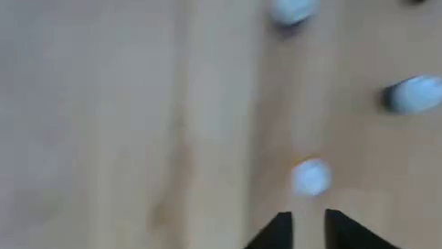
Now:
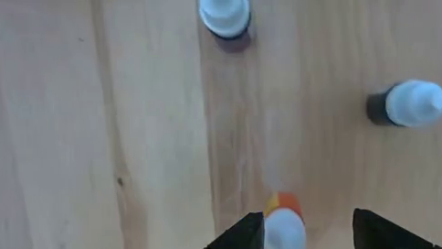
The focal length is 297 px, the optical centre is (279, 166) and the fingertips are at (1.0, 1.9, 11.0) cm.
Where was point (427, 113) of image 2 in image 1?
[425, 105]
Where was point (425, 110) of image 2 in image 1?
[423, 103]
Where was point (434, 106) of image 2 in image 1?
[431, 97]
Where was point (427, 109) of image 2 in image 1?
[425, 102]
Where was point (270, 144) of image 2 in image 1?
[302, 113]
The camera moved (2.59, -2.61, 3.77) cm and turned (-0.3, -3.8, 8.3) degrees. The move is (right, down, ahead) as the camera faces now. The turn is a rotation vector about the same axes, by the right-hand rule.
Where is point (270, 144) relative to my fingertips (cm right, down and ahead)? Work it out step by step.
Same point in image 1: (302, 113)
Lens distortion: small
With the camera's turn undone = (302, 113) rotated by (0.3, 3.8, -8.3) degrees = (314, 107)
Disparity in x = 314 - 270 = 44 px
Pixels from centre = 314 - 279 = 35 px
Depth = (focal length * move right - pixels from centre * move ahead) / disparity = (297 * 2.59 - 35 * 3.77) / 44 = (769.23 - 131.95) / 44 = 637.28 / 44 = 14.5 cm
Right of the camera = (x - centre x) * depth / focal length = (270 - 279) * 14.5 / 297 = -0.4 cm
Down from the camera = (y - centre y) * depth / focal length = (144 - 166) * 14.5 / 297 = -1.1 cm
Offset = (right, down, depth) - fingertips = (-0.4, -1.1, 14.5) - (1.0, 1.9, 11.0) = (-1.4, -3.0, 3.5) cm
Is that point where the fingertips would close? no
